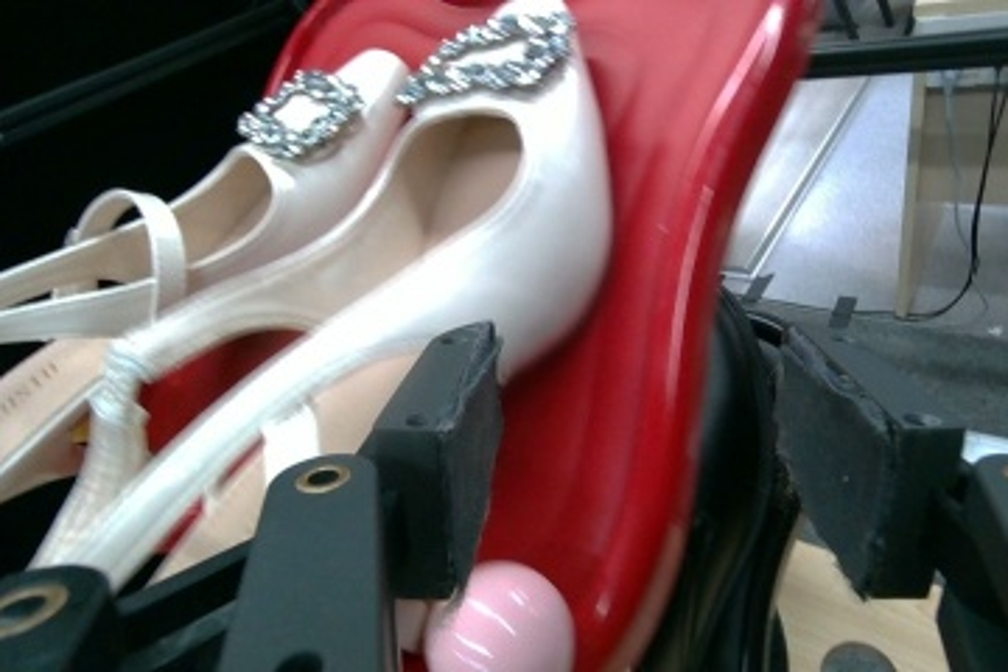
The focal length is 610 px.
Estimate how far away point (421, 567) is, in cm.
7.7
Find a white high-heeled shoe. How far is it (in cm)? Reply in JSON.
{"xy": [287, 183], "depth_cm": 22.4}
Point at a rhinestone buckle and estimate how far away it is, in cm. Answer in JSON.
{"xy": [287, 144], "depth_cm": 22.7}
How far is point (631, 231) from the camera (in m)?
0.19
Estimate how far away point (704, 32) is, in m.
0.20
